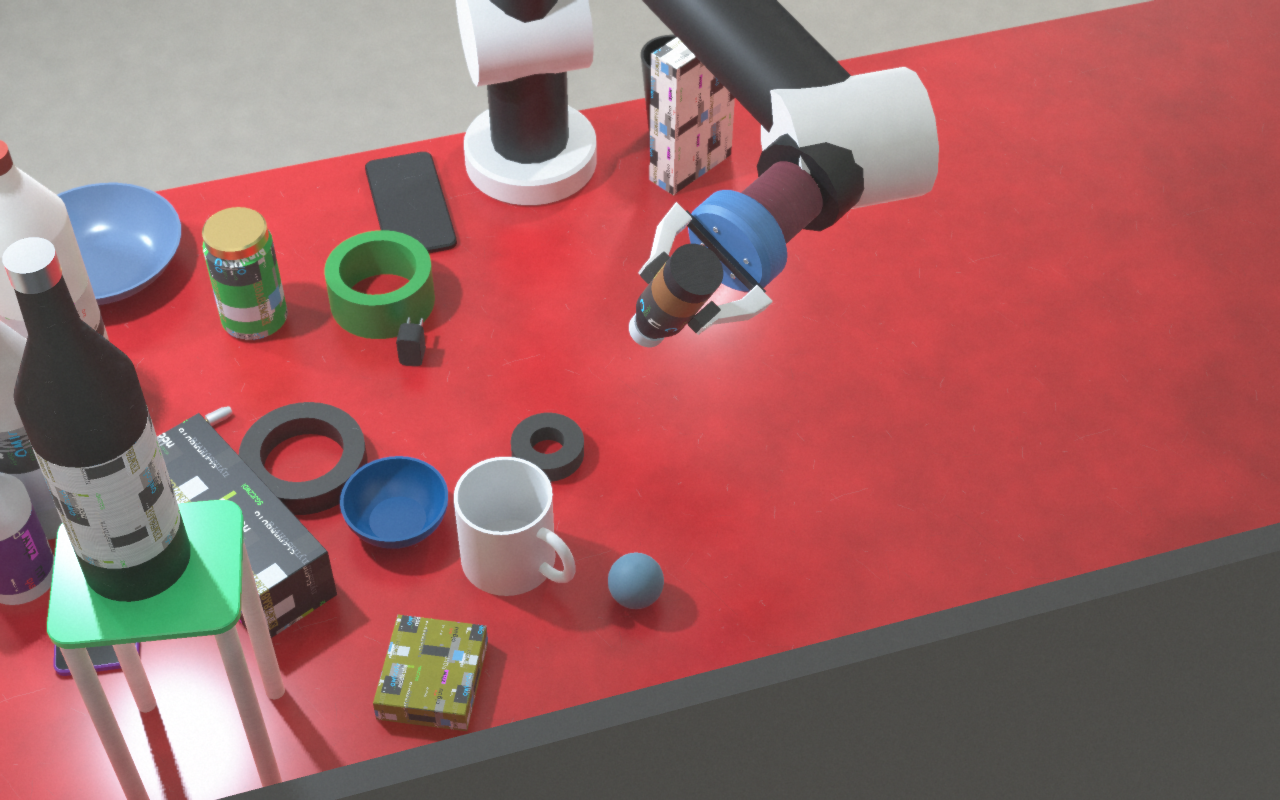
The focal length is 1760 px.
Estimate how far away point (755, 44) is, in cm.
144.6
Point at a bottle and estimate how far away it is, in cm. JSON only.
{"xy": [93, 438], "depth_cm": 109.9}
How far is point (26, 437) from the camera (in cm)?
147.0
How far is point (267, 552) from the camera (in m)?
1.482
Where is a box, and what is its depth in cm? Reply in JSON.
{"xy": [431, 673], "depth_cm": 145.1}
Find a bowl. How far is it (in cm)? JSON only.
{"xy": [394, 501], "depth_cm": 159.6}
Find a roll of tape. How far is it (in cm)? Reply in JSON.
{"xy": [302, 424], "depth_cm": 164.1}
